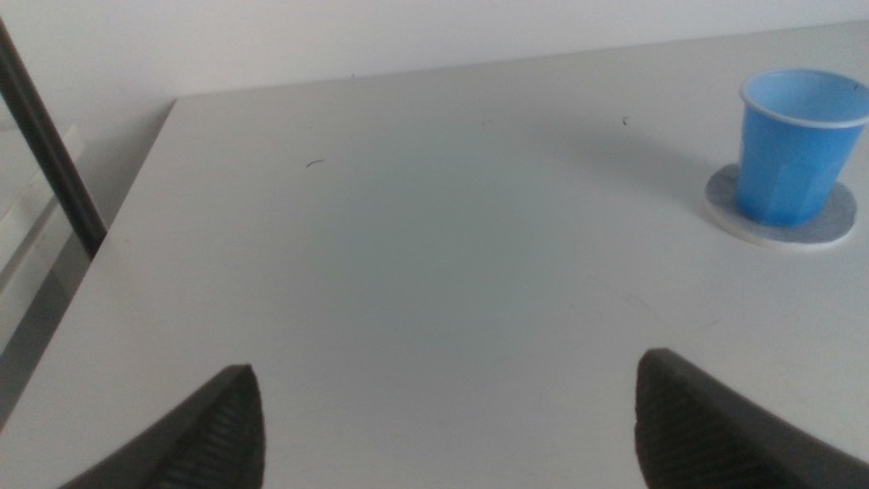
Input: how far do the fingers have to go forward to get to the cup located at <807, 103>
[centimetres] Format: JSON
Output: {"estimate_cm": 28.0}
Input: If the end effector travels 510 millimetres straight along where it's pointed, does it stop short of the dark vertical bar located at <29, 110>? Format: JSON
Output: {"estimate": false}
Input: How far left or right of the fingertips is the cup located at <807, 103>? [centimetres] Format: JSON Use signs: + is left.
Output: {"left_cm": -22.3}
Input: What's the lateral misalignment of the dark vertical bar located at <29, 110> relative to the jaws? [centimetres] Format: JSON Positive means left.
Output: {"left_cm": 26.2}
